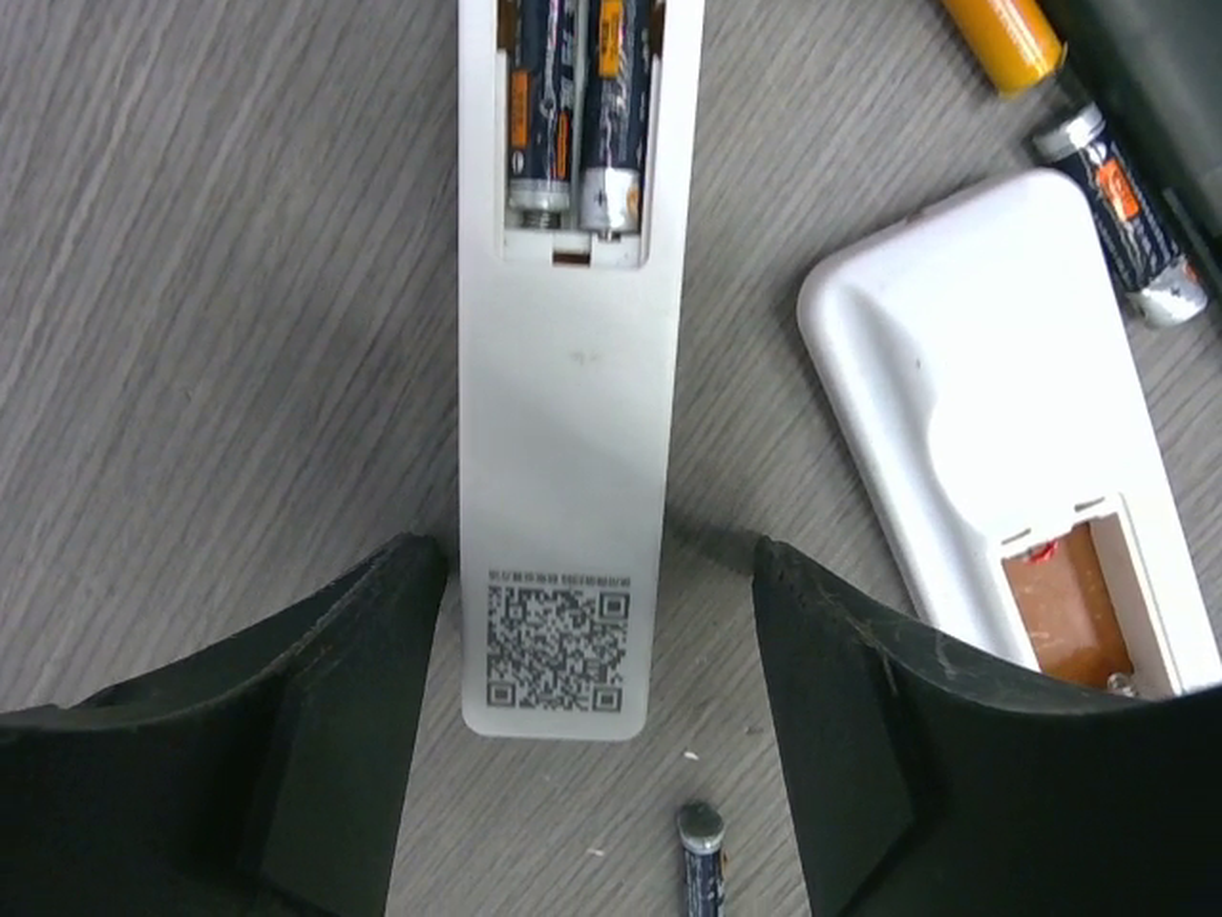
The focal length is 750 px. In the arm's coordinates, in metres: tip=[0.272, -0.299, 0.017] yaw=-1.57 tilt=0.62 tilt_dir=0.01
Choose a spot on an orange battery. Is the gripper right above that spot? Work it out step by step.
Orange battery: pixel (1016, 46)
Going straight down, the gripper lands at: (595, 554)
Gap right in the image ≈ 0.067 m
Gap up in the image ≈ 0.090 m
Image right, in the arm's axes = (cos(yaw), sin(yaw)) = (cos(-1.57), sin(-1.57)) = (0.001, -1.000)
Image up, in the arm's axes = (-sin(yaw), cos(yaw)) = (1.000, 0.001)
Move = gap right × image right + gap up × image up = 0.067 × (0.001, -1.000) + 0.090 × (1.000, 0.001) = (0.090, -0.067) m
Target = tip + move = (0.272, -0.299) + (0.090, -0.067) = (0.362, -0.366) m
Distance to move = √(0.090² + (-0.067)²) = 0.112 m
Lined up (within 0.02 m)? 0.112 ≥ 0.02, so no
